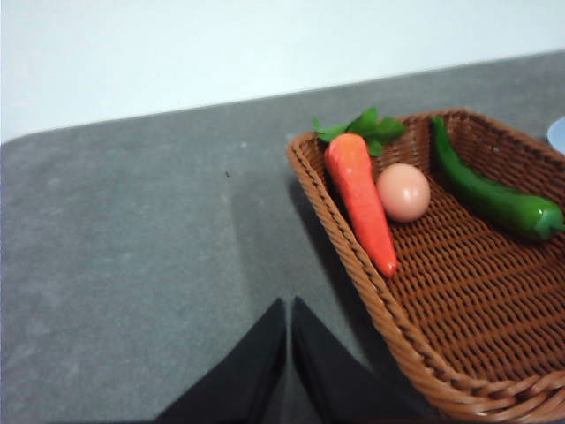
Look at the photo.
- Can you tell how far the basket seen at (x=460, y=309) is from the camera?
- Looking through the camera, the basket seen at (x=460, y=309) is about 26.0 cm away.
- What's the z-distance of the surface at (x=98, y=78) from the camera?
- Measured from the camera, the surface at (x=98, y=78) is 65.0 cm away.
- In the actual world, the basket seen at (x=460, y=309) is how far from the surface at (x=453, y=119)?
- The segment joining the basket seen at (x=460, y=309) and the surface at (x=453, y=119) has a length of 22.2 cm.
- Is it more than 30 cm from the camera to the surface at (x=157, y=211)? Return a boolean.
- true
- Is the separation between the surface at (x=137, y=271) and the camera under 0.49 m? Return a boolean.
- true
